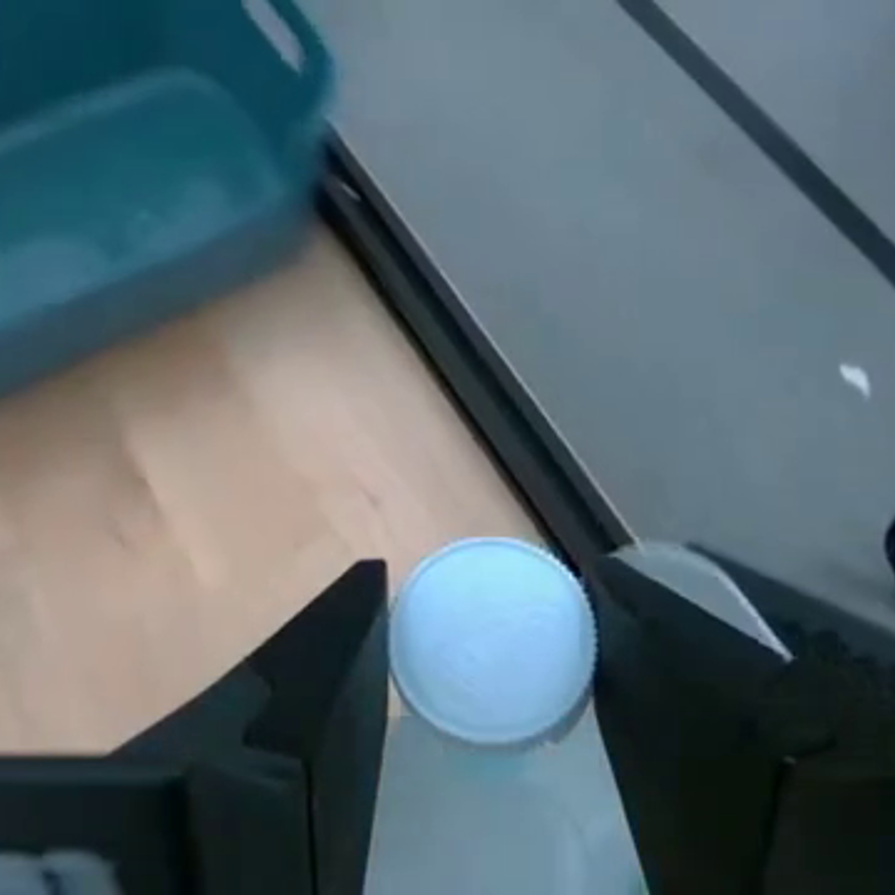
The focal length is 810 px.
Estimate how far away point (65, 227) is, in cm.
32.6
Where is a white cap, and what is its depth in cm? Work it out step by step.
Position in the image: (491, 620)
Edge pixels: (493, 538), (493, 744)
Span in the image = 744 - 538 = 206 px
Actual span ≈ 2.5 cm
Distance = focal length * actual span / span in the image = 810 * 2.5 / 206 = 9.8 cm
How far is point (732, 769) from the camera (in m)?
0.065
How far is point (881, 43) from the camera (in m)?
1.637
